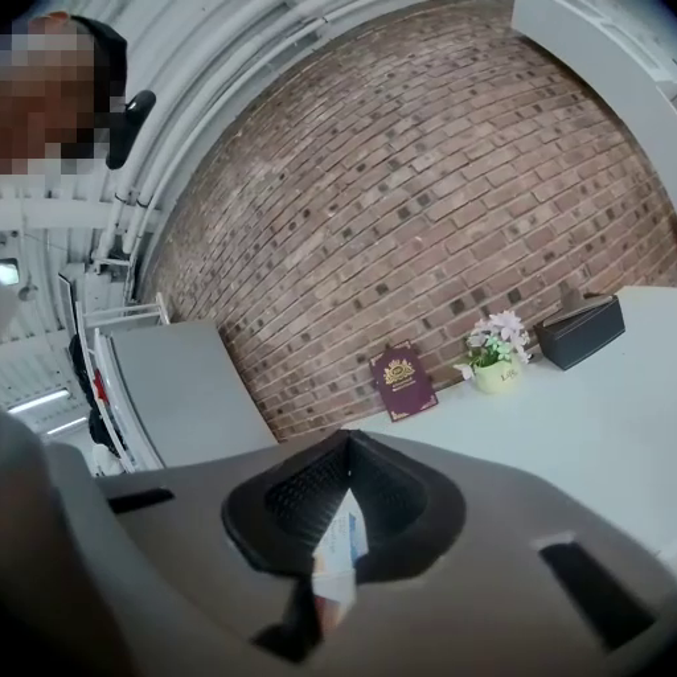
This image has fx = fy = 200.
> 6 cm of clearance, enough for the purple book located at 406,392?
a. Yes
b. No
b
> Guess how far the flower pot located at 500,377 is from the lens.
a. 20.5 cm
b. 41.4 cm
b
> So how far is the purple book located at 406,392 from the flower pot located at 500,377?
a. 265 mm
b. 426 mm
a
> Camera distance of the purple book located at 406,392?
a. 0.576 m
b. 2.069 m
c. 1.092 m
a
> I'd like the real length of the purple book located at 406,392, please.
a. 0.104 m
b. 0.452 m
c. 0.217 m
c
